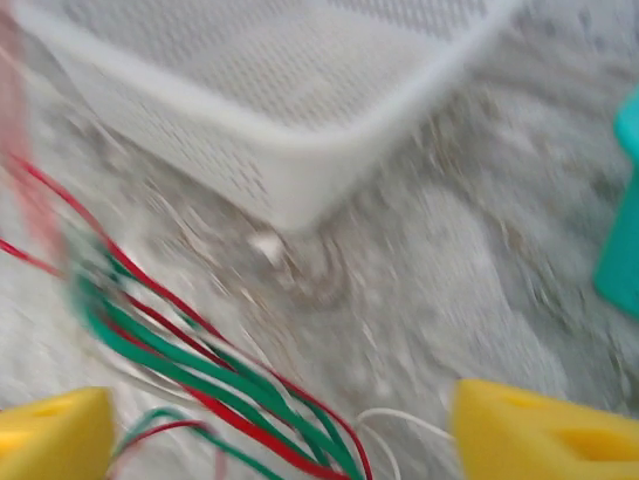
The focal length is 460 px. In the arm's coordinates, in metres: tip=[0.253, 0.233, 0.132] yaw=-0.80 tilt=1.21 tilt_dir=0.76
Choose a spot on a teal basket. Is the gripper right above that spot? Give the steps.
Teal basket: at (623, 272)
Where the gripper would land: below the image
Offset right in the image ≈ 0.174 m
Offset up in the image ≈ 0.100 m
Image right, in the arm's axes = (cos(yaw), sin(yaw)) = (cos(-0.80), sin(-0.80)) = (0.697, -0.717)
Image up, in the arm's axes = (-sin(yaw), cos(yaw)) = (0.717, 0.697)
Move = offset right * image right + offset up * image up = 0.174 * (0.697, -0.717) + 0.100 * (0.717, 0.697) = (0.193, -0.055) m
Goal = tip + move = (0.253, 0.233) + (0.193, -0.055) = (0.446, 0.178) m
Length of the move = sqrt(0.193^2 + (-0.055)^2) = 0.201 m
Lined up (within 0.02 m)? 0.201 >= 0.02, so no
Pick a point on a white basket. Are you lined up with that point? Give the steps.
White basket: at (269, 70)
Where the gripper would land: below the image
Offset right in the image ≈ -0.002 m
Offset up in the image ≈ 0.338 m
Image right, in the arm's axes = (cos(yaw), sin(yaw)) = (cos(-0.80), sin(-0.80)) = (0.697, -0.717)
Image up, in the arm's axes = (-sin(yaw), cos(yaw)) = (0.717, 0.697)
Move = offset right * image right + offset up * image up = -0.002 * (0.697, -0.717) + 0.338 * (0.717, 0.697) = (0.241, 0.237) m
Goal = tip + move = (0.253, 0.233) + (0.241, 0.237) = (0.494, 0.470) m
Length of the move = sqrt(0.241^2 + 0.237^2) = 0.338 m
Lined up (within 0.02 m)? 0.338 >= 0.02, so no
